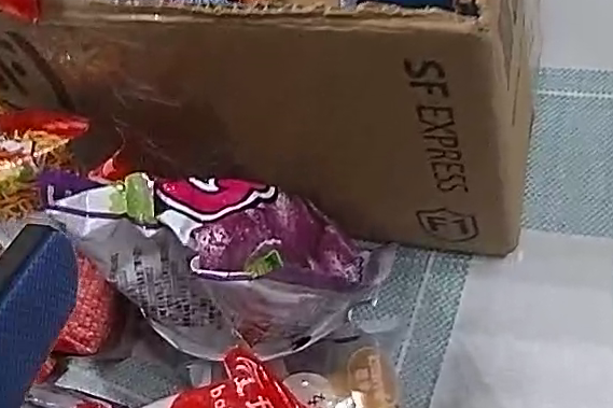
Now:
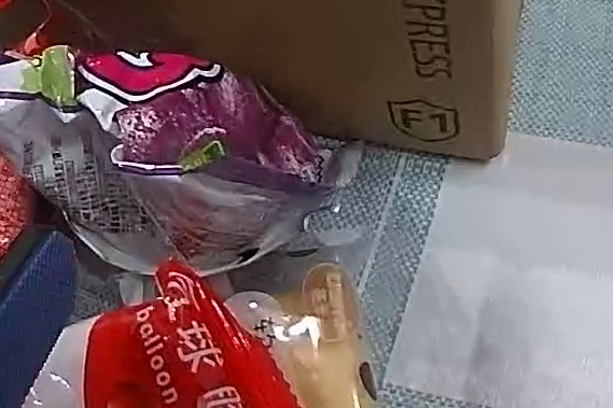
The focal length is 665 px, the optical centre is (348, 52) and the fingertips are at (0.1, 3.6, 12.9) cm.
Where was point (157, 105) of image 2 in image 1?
[226, 223]
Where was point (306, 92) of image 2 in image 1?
[346, 204]
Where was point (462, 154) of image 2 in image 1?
[483, 251]
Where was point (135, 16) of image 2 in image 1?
[198, 146]
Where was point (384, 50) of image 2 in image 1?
[410, 171]
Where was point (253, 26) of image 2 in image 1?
[299, 153]
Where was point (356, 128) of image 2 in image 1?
[390, 233]
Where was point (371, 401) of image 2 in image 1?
out of view
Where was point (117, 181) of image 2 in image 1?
[191, 284]
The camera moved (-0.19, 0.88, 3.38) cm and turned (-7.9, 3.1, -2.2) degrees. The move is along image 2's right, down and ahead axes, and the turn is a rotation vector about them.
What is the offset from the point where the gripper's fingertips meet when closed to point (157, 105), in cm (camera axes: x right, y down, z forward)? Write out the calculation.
Match in image 1: (226, 223)
Lens distortion: small
Corrected for the turn = (226, 223) rotated by (7.9, -3.1, 2.2) degrees = (187, 124)
Shift in x = 187 − 157 = 30 px
Pixels from centre = 187 − 348 = -161 px
Depth = (focal length × move right − pixels from centre × move ahead) ÷ shift = (665 × (-0.19) − (-161) × 3.38) ÷ 30 = (-126.35 − (-544.18)) ÷ 30 = 417.83 ÷ 30 = 13.9 cm
Right of the camera = (x − centre x) × depth ÷ focal length = (157 − 348) × 13.9 ÷ 665 = -4.0 cm
Down from the camera = (y − centre y) × depth ÷ focal length = (105 − 52) × 13.9 ÷ 665 = 1.1 cm
Offset = (right, down, depth) − fingertips = (-4.0, 1.1, 13.9) − (0.1, 3.6, 12.9) = (-4.1, -2.5, 1.0) cm
Would closing now pinch that exact spot? no
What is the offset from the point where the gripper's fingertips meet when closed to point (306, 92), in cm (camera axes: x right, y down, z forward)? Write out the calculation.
Match in image 1: (346, 204)
Lens distortion: too large to triangulate
Depth by eye ≈ 19.0 cm
Right of the camera = (x − centre x) × depth ÷ focal length = (306 − 348) × 19.0 ÷ 665 = -1.2 cm
Down from the camera = (y − centre y) × depth ÷ focal length = (92 − 52) × 19.0 ÷ 665 = 1.1 cm
Offset = (right, down, depth) − fingertips = (-1.2, 1.1, 19.0) − (0.1, 3.6, 12.9) = (-1.3, -2.5, 6.1) cm
Would closing now pinch that exact spot? no
